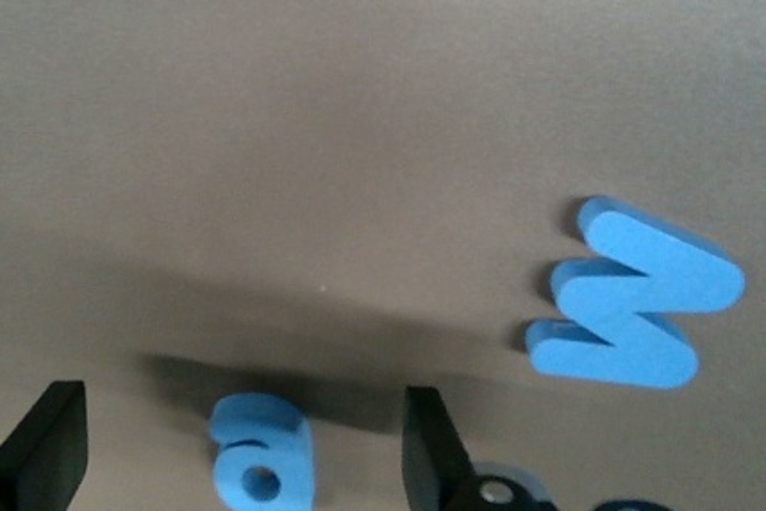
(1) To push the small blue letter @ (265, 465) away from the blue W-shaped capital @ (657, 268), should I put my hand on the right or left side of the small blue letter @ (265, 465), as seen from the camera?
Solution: Right.
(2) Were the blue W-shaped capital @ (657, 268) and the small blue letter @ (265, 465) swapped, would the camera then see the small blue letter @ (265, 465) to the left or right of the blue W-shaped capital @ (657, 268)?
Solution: Right.
